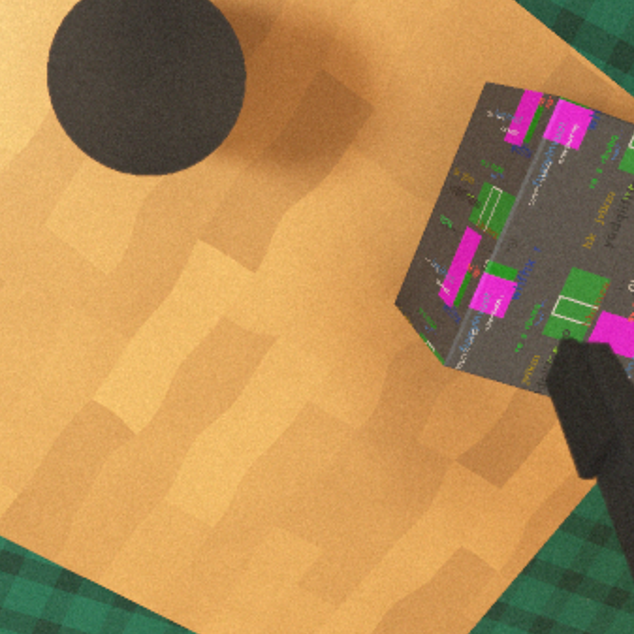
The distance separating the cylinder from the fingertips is 0.079 meters.
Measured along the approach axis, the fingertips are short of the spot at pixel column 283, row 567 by 0.054 meters.
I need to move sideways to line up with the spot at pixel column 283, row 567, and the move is 0.011 meters to the right.
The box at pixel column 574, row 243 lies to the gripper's right.
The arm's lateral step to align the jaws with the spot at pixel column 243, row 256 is 0.005 meters to the left.
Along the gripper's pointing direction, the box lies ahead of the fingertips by 0.077 meters.
